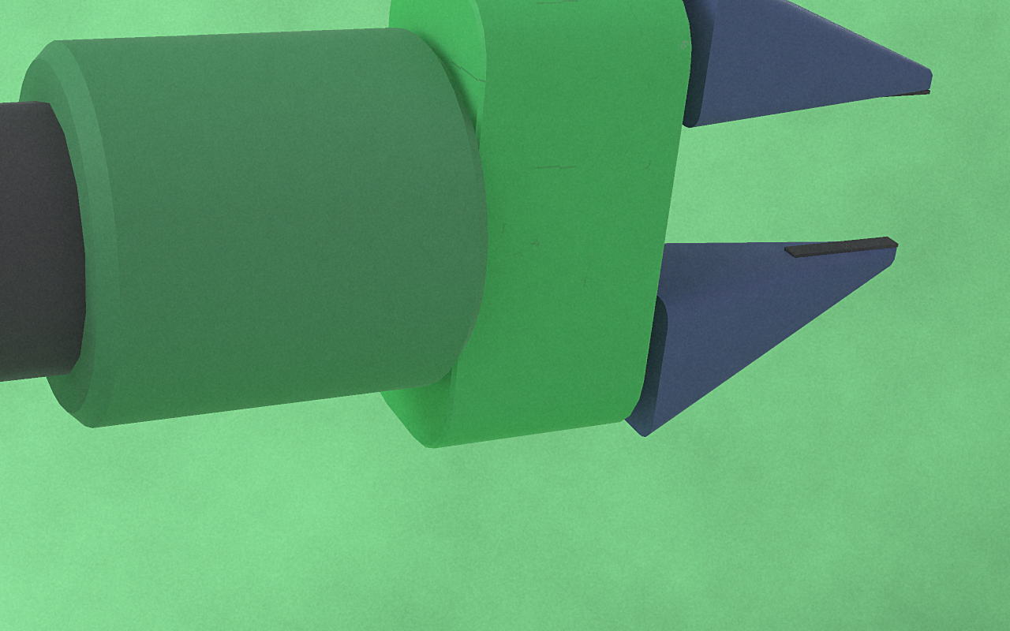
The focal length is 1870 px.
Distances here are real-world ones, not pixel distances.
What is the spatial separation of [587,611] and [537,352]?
125mm

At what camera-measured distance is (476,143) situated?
0.33 metres

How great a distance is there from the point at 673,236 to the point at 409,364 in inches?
7.24

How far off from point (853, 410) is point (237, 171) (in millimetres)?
227

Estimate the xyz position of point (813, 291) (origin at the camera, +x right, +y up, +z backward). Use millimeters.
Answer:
(66, 5, -404)

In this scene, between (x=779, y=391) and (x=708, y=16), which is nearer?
(x=708, y=16)

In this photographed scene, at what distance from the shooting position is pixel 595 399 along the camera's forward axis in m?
0.37

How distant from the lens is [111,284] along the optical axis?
0.30 metres

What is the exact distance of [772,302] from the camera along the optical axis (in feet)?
1.30

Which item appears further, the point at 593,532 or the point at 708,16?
the point at 593,532

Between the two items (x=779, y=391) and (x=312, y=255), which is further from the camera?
(x=779, y=391)

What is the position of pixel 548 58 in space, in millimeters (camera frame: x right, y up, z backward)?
(8, 46, -335)

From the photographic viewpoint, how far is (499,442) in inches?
19.14

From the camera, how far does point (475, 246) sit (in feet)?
1.08

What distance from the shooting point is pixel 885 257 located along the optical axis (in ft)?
1.37

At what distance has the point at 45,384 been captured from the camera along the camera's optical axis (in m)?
0.50

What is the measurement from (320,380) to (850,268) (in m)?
0.13

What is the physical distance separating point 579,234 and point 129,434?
18.2 cm

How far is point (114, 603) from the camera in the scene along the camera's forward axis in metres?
0.47

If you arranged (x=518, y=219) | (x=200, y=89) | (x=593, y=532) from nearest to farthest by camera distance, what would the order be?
(x=200, y=89) → (x=518, y=219) → (x=593, y=532)

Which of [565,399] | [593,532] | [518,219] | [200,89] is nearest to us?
[200,89]

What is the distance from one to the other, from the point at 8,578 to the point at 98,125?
0.20 meters

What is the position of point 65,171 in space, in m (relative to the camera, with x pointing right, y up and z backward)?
(-0.073, 0.024, -0.311)
